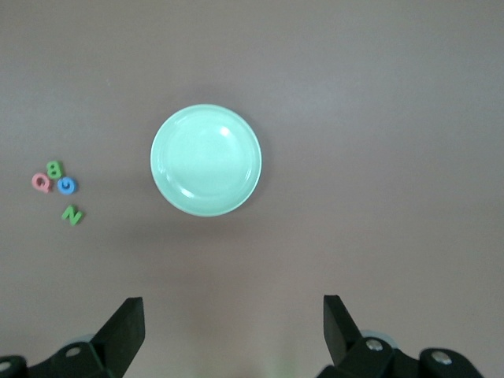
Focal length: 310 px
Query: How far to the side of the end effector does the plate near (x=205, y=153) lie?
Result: 7.4 centimetres left
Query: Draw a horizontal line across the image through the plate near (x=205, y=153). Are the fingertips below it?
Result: yes
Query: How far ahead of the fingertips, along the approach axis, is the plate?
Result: 41.2 centimetres
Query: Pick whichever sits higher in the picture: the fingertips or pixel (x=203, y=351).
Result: the fingertips
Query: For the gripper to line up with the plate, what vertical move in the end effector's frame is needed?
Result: 8.1 centimetres up
